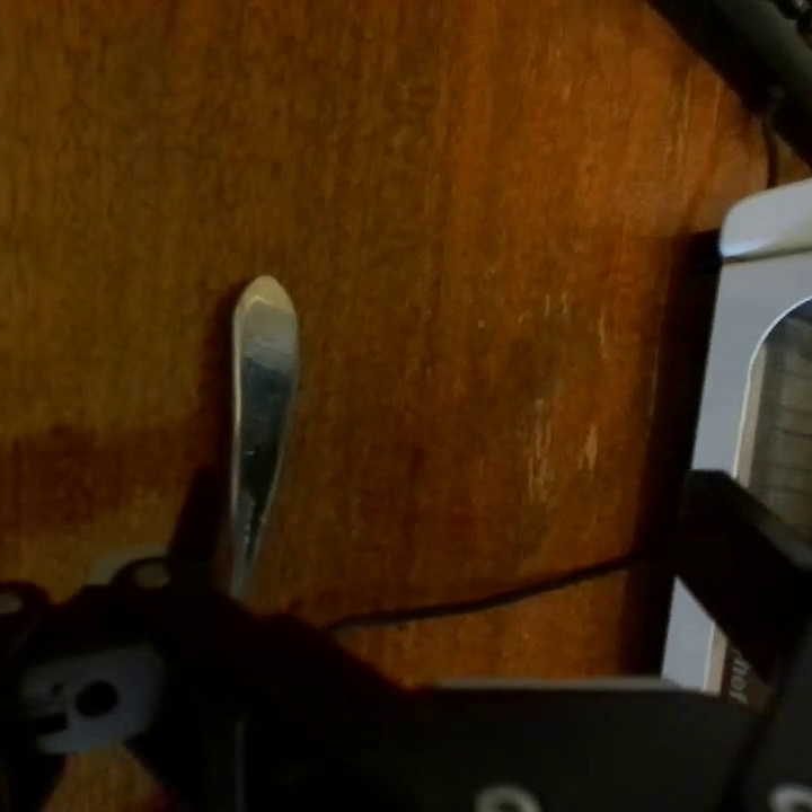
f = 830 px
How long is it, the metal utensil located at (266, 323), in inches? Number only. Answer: 2.7
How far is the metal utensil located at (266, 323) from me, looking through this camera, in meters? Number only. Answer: 0.208
